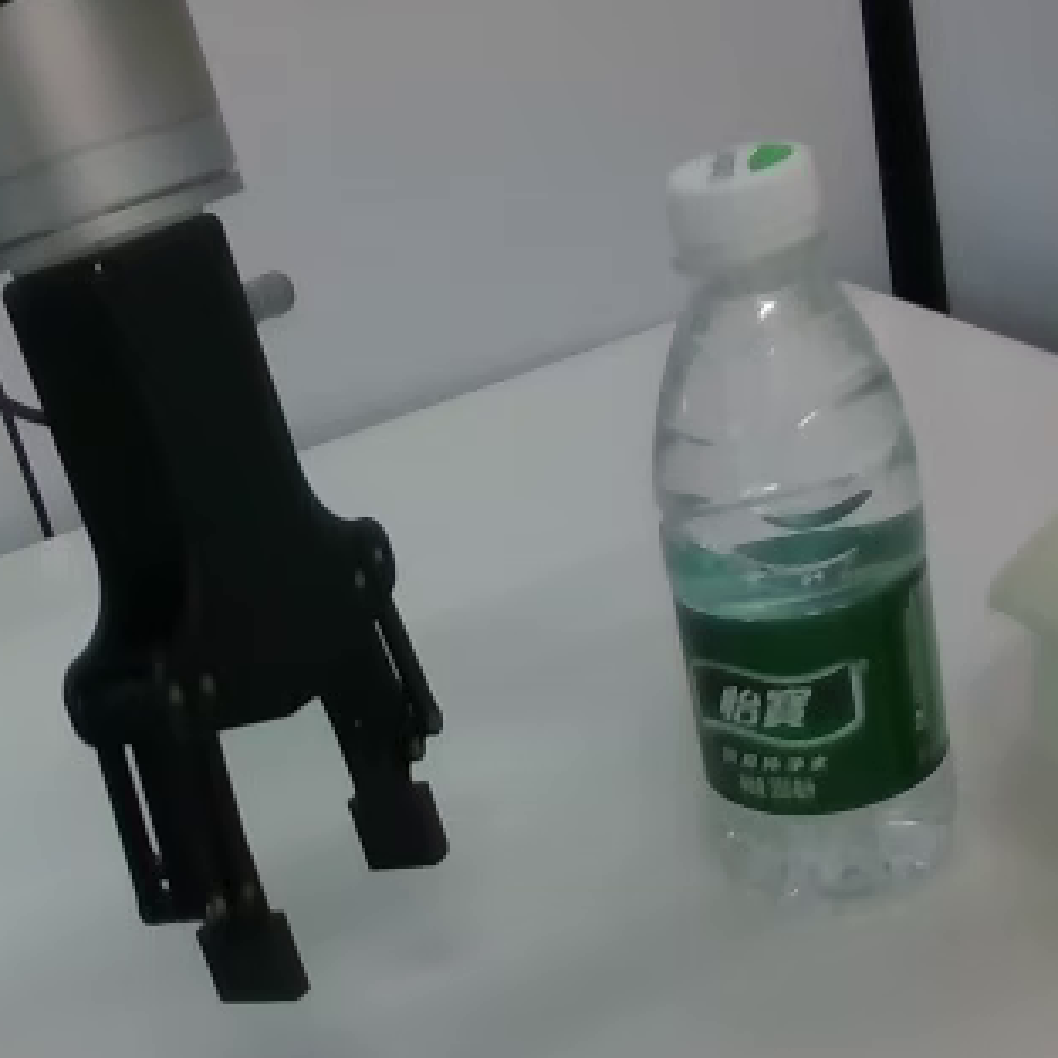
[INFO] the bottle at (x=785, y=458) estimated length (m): 0.178
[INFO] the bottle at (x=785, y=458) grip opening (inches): 2.2
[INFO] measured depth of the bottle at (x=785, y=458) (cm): 44.8
